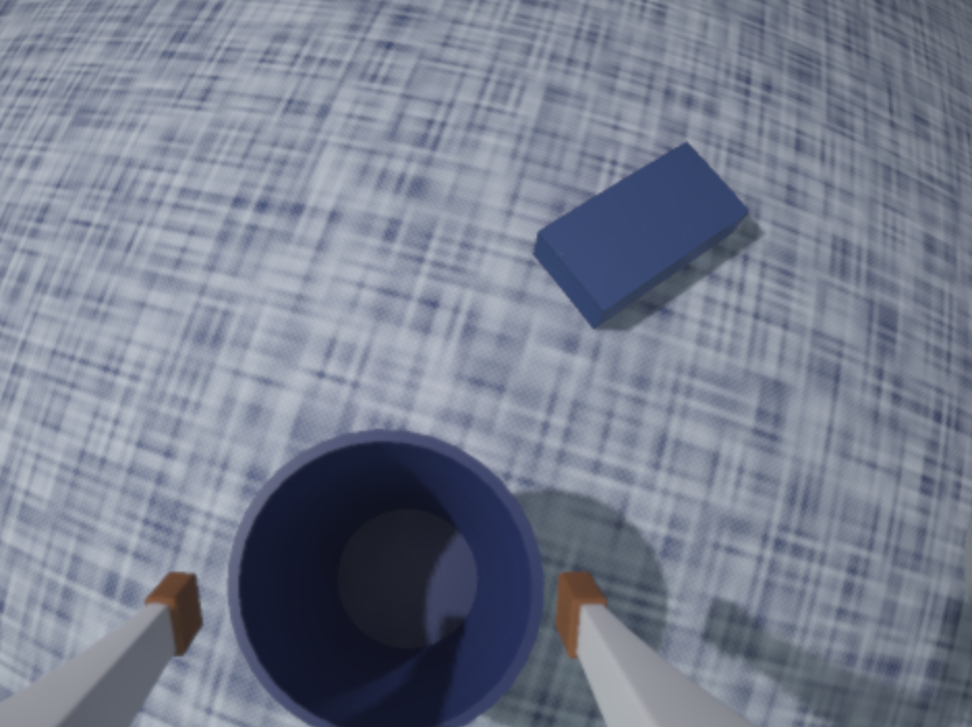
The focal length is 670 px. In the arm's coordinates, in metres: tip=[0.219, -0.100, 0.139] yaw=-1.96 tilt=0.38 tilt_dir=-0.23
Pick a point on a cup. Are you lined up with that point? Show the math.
Cup: at (386, 587)
Spot straight below the gripper: (409, 585)
Offset right in the picture ≈ -0.009 m
Offset up in the picture ≈ 0.000 m
Picture right, in the arm's axes = (cos(yaw), sin(yaw)) = (cos(-1.96), sin(-1.96)) = (-0.379, -0.925)
Picture up, in the arm's axes = (-sin(yaw), cos(yaw)) = (0.925, -0.379)
Move = offset right × picture right + offset up × picture up = -0.009 × (-0.379, -0.925) + 0.000 × (0.925, -0.379) = (0.003, 0.008) m
Target = tip + move = (0.219, -0.100) + (0.003, 0.008) = (0.222, -0.092) m
Distance to move = √(0.003² + 0.008²) = 0.009 m
Lined up (within 0.02 m)? 0.009 < 0.02, so yes
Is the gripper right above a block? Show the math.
Block: at (637, 233)
Spot straight below the gripper: (409, 585)
Offset right in the picture ≈ 0.085 m
Offset up in the picture ≈ 0.123 m
Picture right, in the arm's axes = (cos(yaw), sin(yaw)) = (cos(-1.96), sin(-1.96)) = (-0.379, -0.925)
Picture up, in the arm's axes = (-sin(yaw), cos(yaw)) = (0.925, -0.379)
Move = offset right × picture right + offset up × picture up = 0.085 × (-0.379, -0.925) + 0.123 × (0.925, -0.379) = (0.082, -0.125) m
Target = tip + move = (0.219, -0.100) + (0.082, -0.125) = (0.301, -0.225) m
Distance to move = √(0.082² + (-0.125)²) = 0.149 m
Lined up (within 0.02 m)? 0.149 ≥ 0.02, so no
